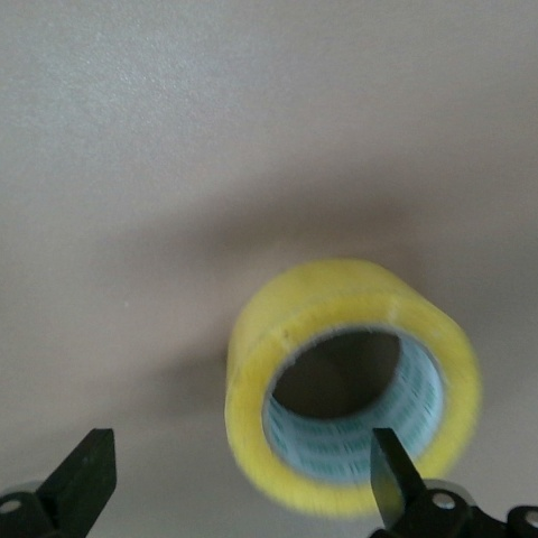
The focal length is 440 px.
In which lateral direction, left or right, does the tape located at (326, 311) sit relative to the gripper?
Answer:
right
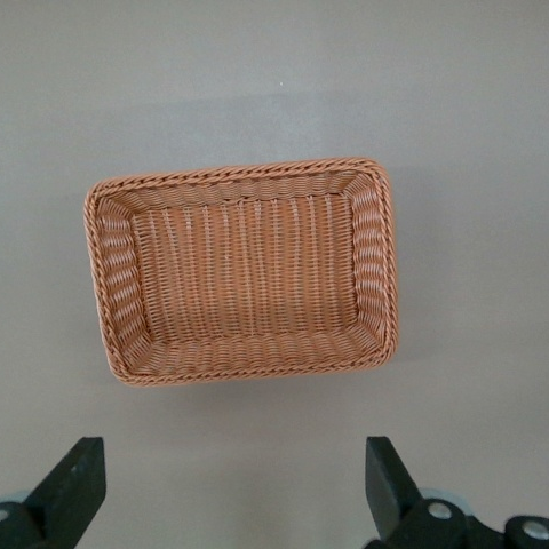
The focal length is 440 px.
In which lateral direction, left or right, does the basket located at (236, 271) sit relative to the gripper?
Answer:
left
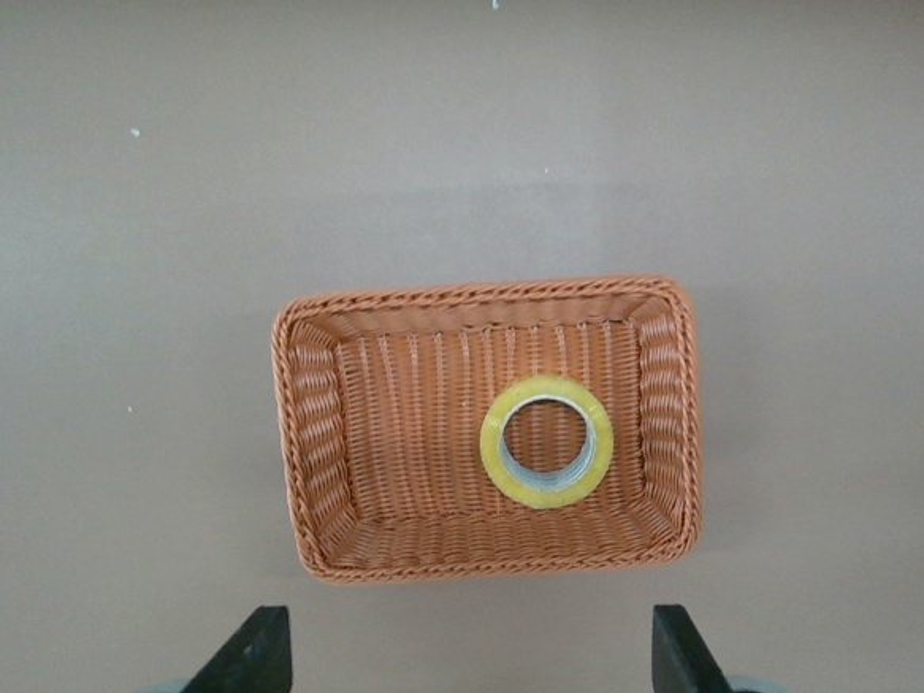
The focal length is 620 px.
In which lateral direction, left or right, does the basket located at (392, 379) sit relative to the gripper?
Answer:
left
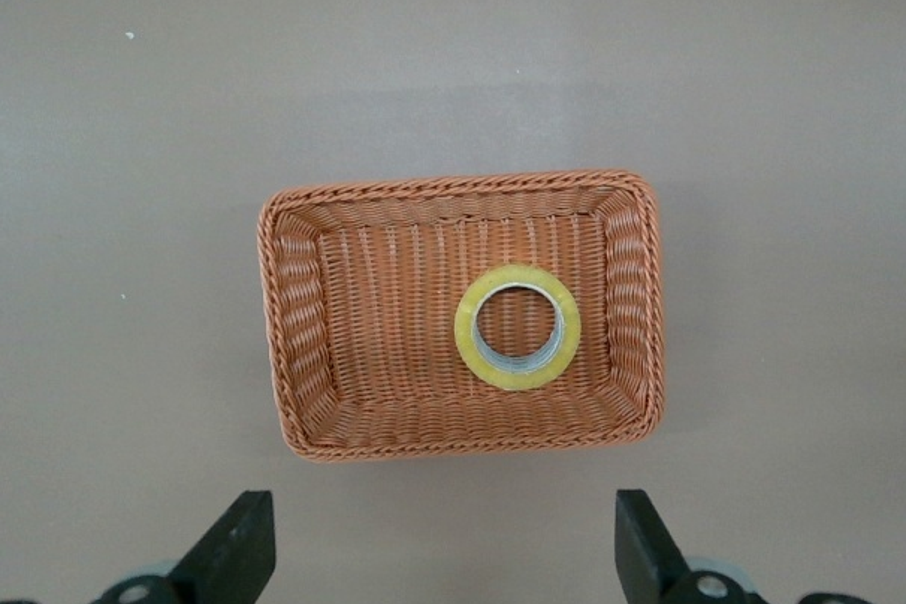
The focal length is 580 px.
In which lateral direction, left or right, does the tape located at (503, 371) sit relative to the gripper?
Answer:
right
